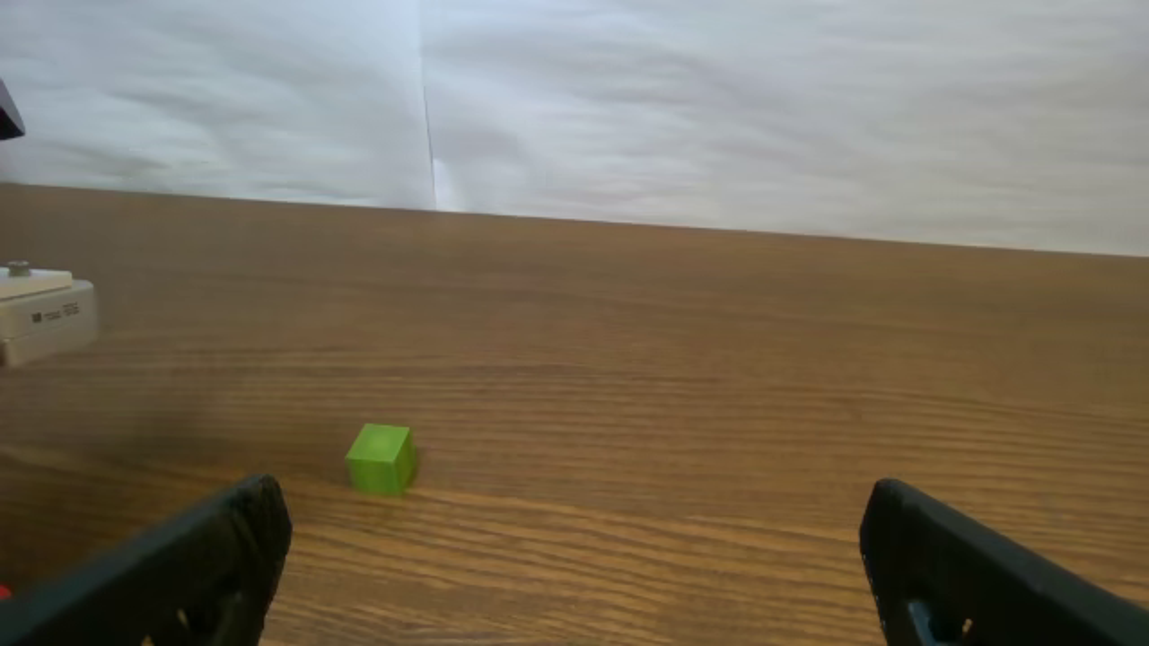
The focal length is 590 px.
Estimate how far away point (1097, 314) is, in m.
0.494
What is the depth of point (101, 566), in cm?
6.9
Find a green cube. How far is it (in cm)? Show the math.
Pixel: (381, 456)
Edge pixels: (347, 456), (415, 463)
Apparent size = sqrt((415 - 347)^2 + (463 - 456)^2) = 68 px
Real size ≈ 3.6 cm
Depth = focal length * real size / apparent size = 590 * 3.6 / 68 = 31.2 cm
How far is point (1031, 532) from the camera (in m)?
0.304
